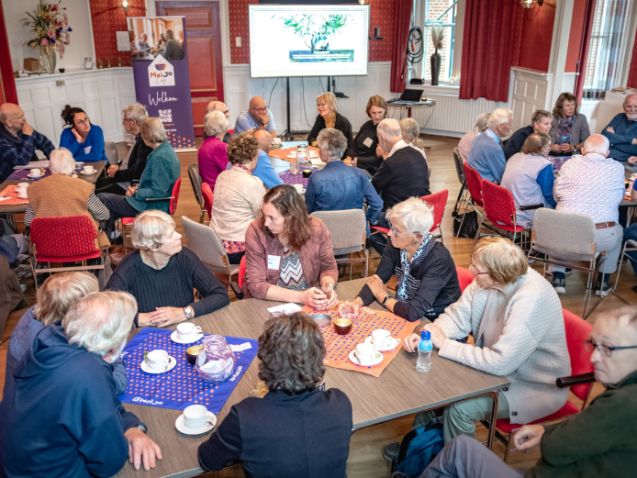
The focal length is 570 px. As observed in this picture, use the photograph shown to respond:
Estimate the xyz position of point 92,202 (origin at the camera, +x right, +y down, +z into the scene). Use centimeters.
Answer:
(-179, -29, 448)

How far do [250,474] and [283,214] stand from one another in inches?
64.7

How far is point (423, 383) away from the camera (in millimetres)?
2312

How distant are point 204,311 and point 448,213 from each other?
4.81 metres

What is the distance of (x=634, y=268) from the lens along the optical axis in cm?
517

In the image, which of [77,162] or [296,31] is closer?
[77,162]

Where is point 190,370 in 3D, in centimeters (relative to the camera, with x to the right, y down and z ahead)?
(-54, 55, 239)

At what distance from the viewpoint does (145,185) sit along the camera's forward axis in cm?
513

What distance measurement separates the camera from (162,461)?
74.6 inches

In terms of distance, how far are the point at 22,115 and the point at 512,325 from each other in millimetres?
5613

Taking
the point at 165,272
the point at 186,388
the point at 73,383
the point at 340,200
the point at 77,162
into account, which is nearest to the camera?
the point at 73,383

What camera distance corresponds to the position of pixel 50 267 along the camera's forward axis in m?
4.86

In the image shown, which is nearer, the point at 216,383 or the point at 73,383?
the point at 73,383

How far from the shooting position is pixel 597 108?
9.03 m

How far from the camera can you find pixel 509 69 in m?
9.92

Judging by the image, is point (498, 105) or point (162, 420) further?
point (498, 105)

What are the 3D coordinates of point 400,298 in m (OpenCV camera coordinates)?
(0.45, 0.32, 3.13)

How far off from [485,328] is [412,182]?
2422 millimetres

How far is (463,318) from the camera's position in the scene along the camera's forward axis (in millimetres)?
2739

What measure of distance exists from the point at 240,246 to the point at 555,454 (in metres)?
2.80

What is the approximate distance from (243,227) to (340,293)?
1365 mm

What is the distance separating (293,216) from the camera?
3140mm

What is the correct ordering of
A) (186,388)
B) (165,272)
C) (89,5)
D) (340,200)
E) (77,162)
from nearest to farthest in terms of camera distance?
(186,388) → (165,272) → (340,200) → (77,162) → (89,5)
